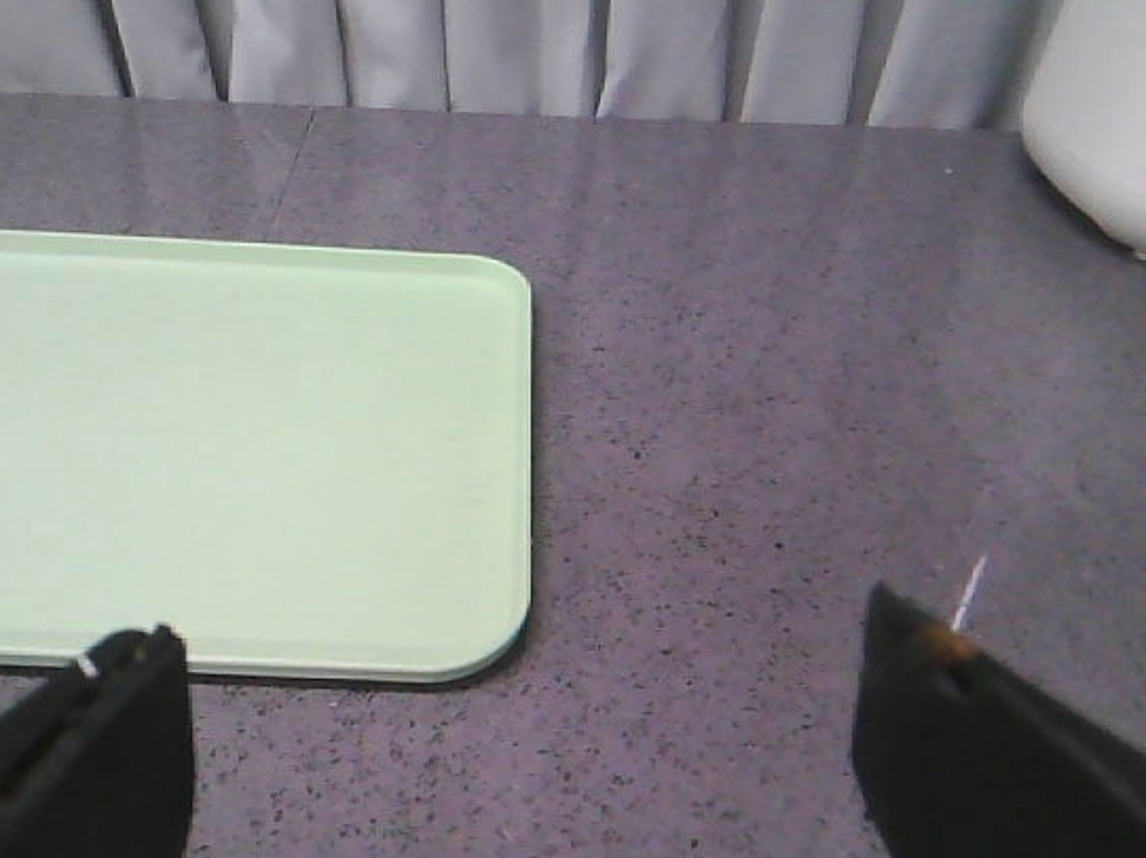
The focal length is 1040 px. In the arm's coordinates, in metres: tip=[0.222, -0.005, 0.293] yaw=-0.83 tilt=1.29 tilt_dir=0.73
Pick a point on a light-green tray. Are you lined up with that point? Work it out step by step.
Light-green tray: pixel (256, 446)
Going straight down, the gripper lands: below the image
Error right in the image ≈ -0.101 m
Error up in the image ≈ 0.257 m
Image right, in the arm's axes = (cos(yaw), sin(yaw)) = (cos(-0.83), sin(-0.83)) = (0.675, -0.738)
Image up, in the arm's axes = (-sin(yaw), cos(yaw)) = (0.738, 0.675)
Move = error right * image right + error up * image up = -0.101 * (0.675, -0.738) + 0.257 * (0.738, 0.675) = (0.121, 0.248) m
Goal = tip + move = (0.222, -0.005) + (0.121, 0.248) = (0.343, 0.243) m
Distance to move = sqrt(0.121^2 + 0.248^2) = 0.276 m
Lined up (within 0.02 m)? 0.276 >= 0.02, so no
